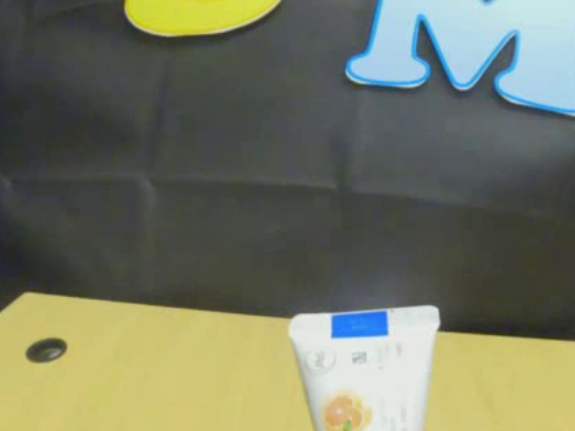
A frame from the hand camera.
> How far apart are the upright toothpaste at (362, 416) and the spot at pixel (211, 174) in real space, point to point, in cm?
69.4 cm.
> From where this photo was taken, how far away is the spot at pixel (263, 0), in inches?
28.1 in.
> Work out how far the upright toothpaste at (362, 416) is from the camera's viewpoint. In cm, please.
9.2 cm.
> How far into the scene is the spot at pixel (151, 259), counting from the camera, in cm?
78.3 cm.
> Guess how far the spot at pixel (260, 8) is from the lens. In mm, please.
717 mm.
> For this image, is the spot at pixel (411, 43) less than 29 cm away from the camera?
No.
